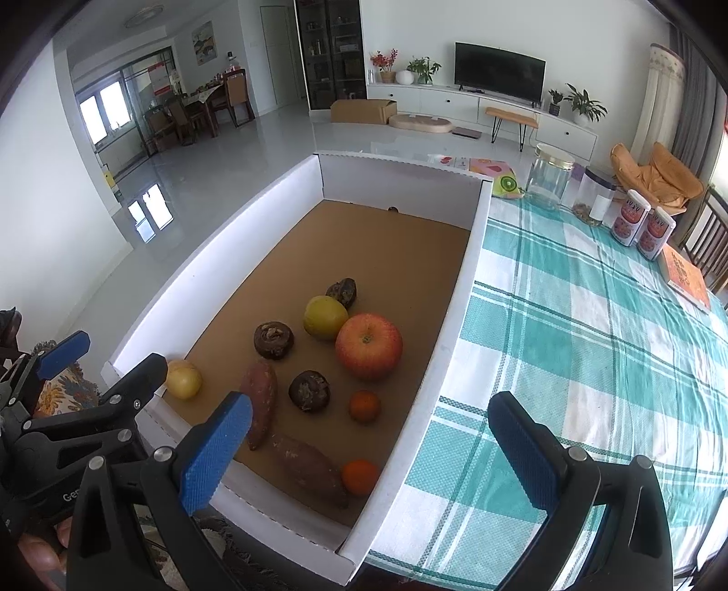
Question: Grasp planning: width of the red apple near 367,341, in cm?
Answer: 6.5 cm

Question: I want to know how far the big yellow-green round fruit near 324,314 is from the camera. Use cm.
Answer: 29.8 cm

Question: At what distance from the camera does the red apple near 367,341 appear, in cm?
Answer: 26.6 cm

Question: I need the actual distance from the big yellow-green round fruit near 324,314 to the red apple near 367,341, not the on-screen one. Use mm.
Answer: 61 mm

